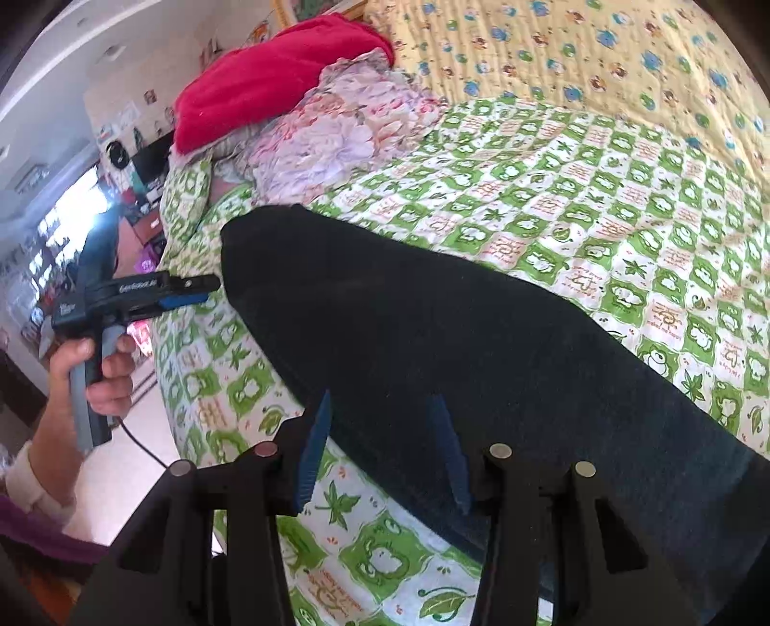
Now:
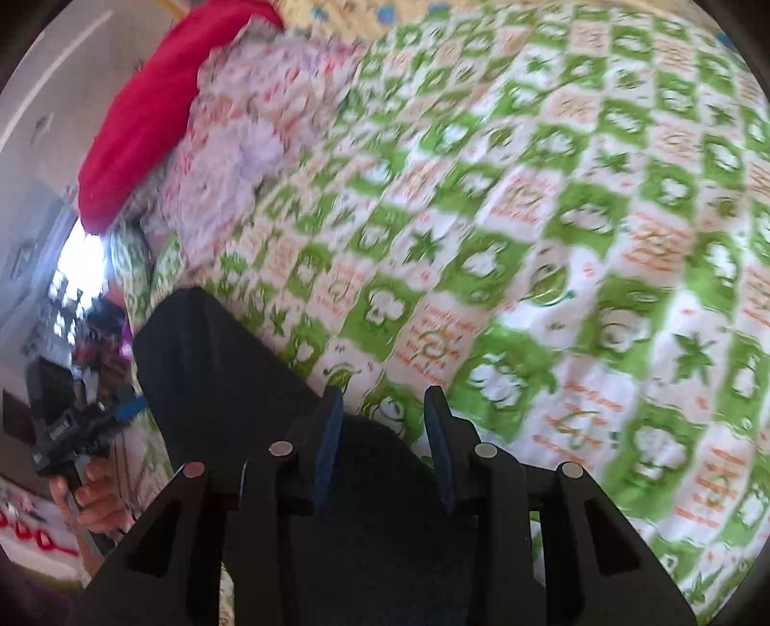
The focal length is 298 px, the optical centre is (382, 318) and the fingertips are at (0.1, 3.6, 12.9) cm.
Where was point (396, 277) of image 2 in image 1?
[479, 224]
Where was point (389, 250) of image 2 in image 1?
[472, 214]
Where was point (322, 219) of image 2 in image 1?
[421, 194]
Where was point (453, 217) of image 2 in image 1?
[510, 206]
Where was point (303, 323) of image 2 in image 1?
[411, 238]
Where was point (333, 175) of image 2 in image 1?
[424, 175]
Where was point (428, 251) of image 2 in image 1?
[497, 217]
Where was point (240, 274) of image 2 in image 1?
[337, 214]
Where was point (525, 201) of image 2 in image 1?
[548, 205]
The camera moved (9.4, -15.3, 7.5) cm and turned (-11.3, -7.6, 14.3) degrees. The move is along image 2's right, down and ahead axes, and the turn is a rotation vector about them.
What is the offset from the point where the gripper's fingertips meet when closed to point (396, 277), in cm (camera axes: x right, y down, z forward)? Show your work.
Match in image 1: (479, 224)
Lens distortion: too large to triangulate
Estimated depth ≈ 17.3 cm
Right of the camera = (x - centre x) · depth / focal length = (396 - 382) · 17.3 / 298 = 0.8 cm
Down from the camera = (y - centre y) · depth / focal length = (277 - 318) · 17.3 / 298 = -2.4 cm
From the fingertips = (right, down, depth) - fingertips = (0.8, -2.4, 17.3) - (0.1, 3.6, 12.9) = (0.7, -6.0, 4.4) cm
Between the fingers? no
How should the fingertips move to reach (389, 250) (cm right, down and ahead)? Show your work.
Match in image 1: (472, 214)
Lens distortion: too large to triangulate
Estimated depth ≈ 18.4 cm
Right of the camera = (x - centre x) · depth / focal length = (389 - 382) · 18.4 / 298 = 0.4 cm
Down from the camera = (y - centre y) · depth / focal length = (250 - 318) · 18.4 / 298 = -4.2 cm
From the fingertips = (right, down, depth) - fingertips = (0.4, -4.2, 18.4) - (0.1, 3.6, 12.9) = (0.3, -7.8, 5.5) cm
Between the fingers? no
